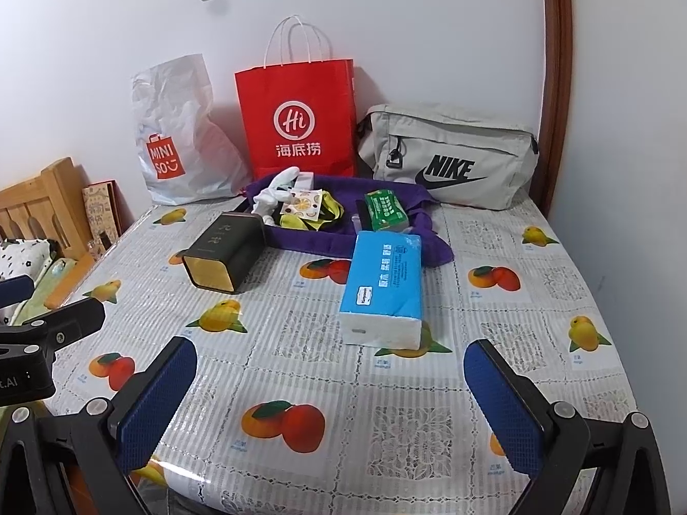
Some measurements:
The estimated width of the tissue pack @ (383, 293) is 88 mm.
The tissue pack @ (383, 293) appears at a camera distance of 336 mm.
